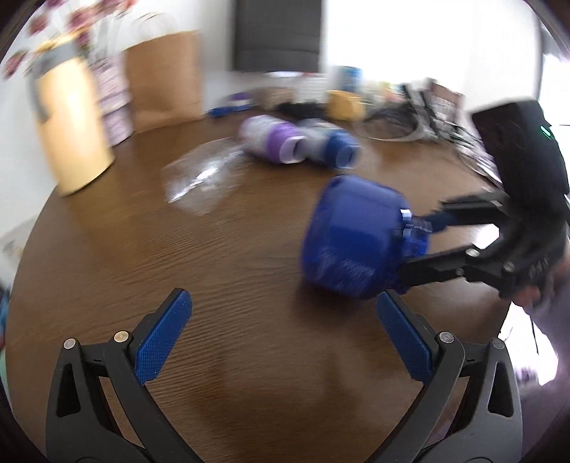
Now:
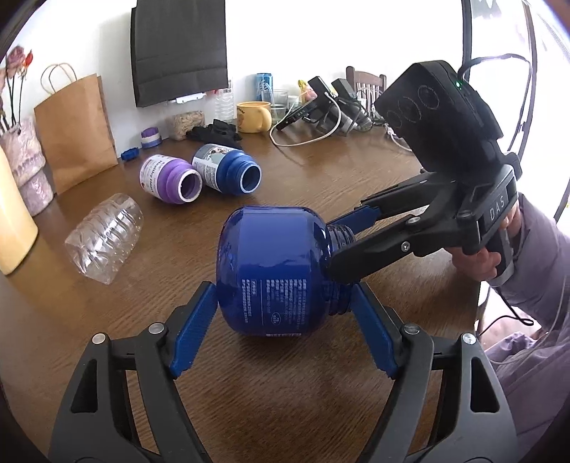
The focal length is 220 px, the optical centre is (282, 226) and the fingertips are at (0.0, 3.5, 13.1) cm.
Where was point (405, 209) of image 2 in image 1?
[476, 223]
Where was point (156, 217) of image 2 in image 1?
[253, 169]
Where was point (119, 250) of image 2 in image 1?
[220, 188]
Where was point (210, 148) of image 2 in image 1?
[312, 122]
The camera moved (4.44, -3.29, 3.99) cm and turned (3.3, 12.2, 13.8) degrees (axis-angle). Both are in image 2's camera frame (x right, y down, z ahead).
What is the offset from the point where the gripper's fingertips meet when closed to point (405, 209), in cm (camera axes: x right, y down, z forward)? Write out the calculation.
Same point in image 1: (476, 223)
Lens distortion: too large to triangulate
Depth by eye ≈ 16.0 cm
Right of the camera ≈ 10.1 cm
Down from the camera ≈ -1.4 cm
Offset = (right, down, depth) − fingertips = (10.1, -1.4, 16.0) − (0.0, 3.5, 13.1) = (10.1, -4.9, 2.9) cm
Between the fingers? no
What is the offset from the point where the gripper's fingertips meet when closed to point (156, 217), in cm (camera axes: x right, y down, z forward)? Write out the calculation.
Same point in image 1: (253, 169)
Lens distortion: too large to triangulate
Depth by eye ≈ 26.1 cm
Right of the camera ≈ -17.1 cm
Down from the camera ≈ -1.3 cm
Offset = (right, down, depth) − fingertips = (-17.1, -1.3, 26.1) − (0.0, 3.5, 13.1) = (-17.1, -4.8, 13.0) cm
Between the fingers? no
